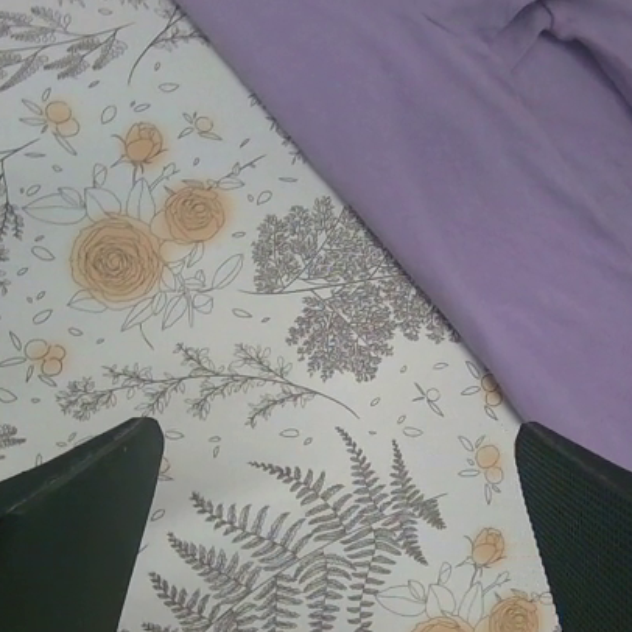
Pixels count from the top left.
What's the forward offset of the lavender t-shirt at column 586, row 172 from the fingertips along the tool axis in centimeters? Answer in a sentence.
Along the gripper's pointing direction, the lavender t-shirt at column 586, row 172 lies ahead of the fingertips by 20.8 centimetres.
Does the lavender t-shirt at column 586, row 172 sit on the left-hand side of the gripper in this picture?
no
